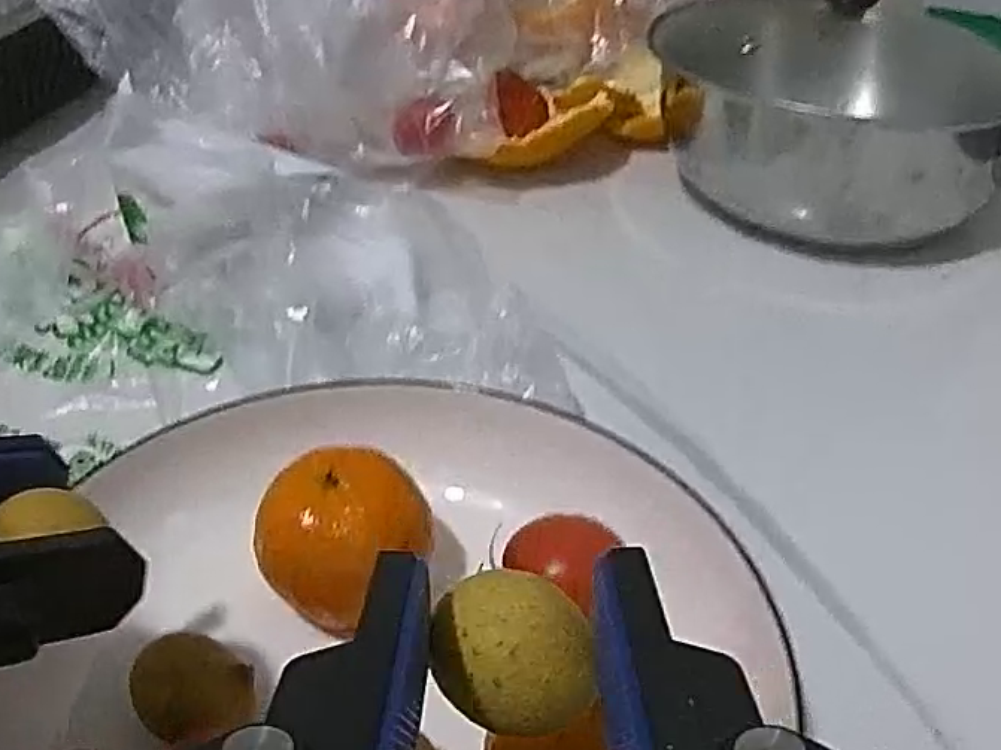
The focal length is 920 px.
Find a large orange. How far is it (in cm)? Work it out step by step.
Location: (342, 506)
Endpoints: (276, 591), (401, 466)
Size in the image = sqrt((401 - 276)^2 + (591 - 466)^2) = 177 px
Physical size: about 3.9 cm
Distance from the camera = focal length * physical size / size in the image = 920 * 3.9 / 177 = 20.3 cm
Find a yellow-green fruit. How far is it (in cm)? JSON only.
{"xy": [507, 640], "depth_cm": 11.4}
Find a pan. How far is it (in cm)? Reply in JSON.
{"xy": [848, 136], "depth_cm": 30.6}
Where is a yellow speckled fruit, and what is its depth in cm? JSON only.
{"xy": [36, 513], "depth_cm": 14.4}
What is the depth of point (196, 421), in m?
0.225
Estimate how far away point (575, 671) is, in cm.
11.5
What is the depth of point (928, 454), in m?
0.255
